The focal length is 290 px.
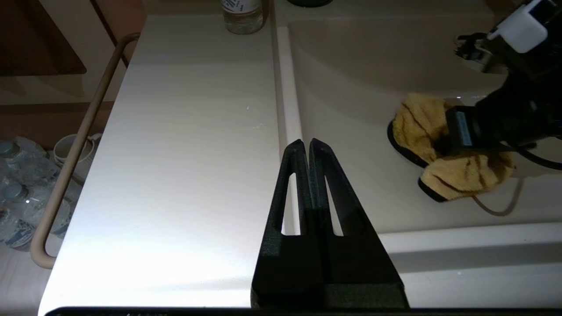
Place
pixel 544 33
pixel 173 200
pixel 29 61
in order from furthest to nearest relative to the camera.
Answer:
1. pixel 29 61
2. pixel 173 200
3. pixel 544 33

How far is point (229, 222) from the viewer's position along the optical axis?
34.0cm

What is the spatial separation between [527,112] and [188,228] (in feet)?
1.31

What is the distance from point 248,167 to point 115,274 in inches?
7.65

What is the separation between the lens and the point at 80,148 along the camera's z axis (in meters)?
0.45

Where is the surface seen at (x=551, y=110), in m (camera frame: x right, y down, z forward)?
(0.273, -0.052, 0.285)

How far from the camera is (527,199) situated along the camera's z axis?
1.291 feet

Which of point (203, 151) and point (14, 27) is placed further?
point (14, 27)

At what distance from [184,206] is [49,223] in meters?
0.22

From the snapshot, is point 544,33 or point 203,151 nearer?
point 544,33

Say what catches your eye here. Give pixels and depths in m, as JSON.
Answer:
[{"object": "fluffy mustard towel", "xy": [421, 128], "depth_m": 0.427}]

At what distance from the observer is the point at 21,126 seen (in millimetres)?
946

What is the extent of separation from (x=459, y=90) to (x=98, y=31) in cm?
77.0

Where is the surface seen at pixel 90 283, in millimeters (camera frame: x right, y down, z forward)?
(-203, 129, 298)

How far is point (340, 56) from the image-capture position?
498 mm

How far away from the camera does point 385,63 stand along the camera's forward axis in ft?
1.68

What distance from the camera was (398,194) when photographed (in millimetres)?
399

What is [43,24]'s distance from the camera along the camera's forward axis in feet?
1.91
